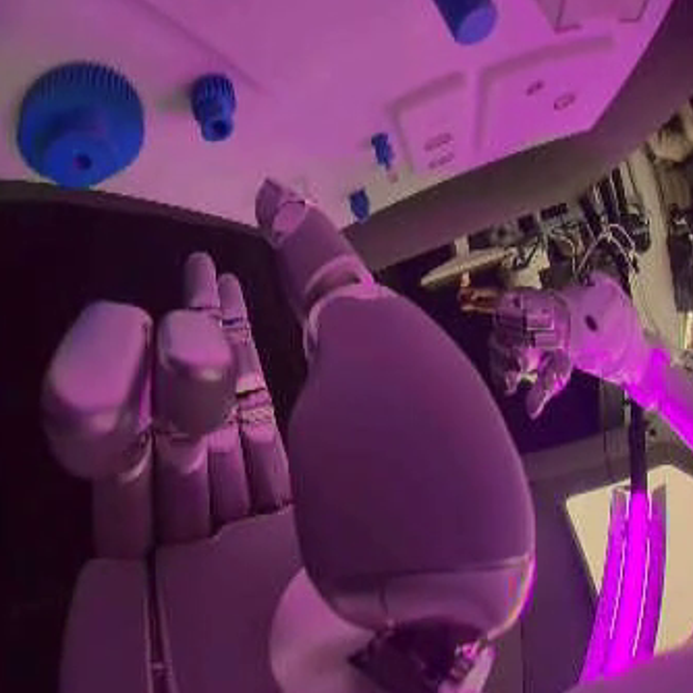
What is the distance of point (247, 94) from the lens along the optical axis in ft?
0.373

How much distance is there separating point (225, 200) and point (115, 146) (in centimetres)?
12.0

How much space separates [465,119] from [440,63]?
67 millimetres

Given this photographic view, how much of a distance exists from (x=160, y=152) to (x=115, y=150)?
0.042m

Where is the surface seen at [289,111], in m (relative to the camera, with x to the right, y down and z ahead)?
(-0.029, -0.109, 0.137)

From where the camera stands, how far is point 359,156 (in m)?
0.211

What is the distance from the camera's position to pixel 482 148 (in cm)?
23.7

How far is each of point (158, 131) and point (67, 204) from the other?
0.246 ft

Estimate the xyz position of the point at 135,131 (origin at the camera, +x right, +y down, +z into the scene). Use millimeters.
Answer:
(-90, -79, 87)

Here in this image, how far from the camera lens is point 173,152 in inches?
4.96

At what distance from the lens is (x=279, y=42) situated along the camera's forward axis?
3.50 inches

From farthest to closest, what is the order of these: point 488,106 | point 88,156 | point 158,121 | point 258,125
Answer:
point 488,106, point 258,125, point 158,121, point 88,156

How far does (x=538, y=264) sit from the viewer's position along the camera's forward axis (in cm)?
125.1

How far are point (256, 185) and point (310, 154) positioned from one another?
0.155 feet

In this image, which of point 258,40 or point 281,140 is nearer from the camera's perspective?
point 258,40

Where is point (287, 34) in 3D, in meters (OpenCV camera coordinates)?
(-0.019, -0.103, 0.086)

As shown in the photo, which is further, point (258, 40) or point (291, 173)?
point (291, 173)

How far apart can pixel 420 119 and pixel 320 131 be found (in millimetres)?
70

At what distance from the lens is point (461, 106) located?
167mm

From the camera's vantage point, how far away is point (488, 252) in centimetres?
157.8

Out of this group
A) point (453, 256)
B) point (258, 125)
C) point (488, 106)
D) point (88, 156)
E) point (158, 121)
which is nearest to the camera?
point (88, 156)

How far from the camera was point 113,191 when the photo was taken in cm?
12.6

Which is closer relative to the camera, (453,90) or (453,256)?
(453,90)
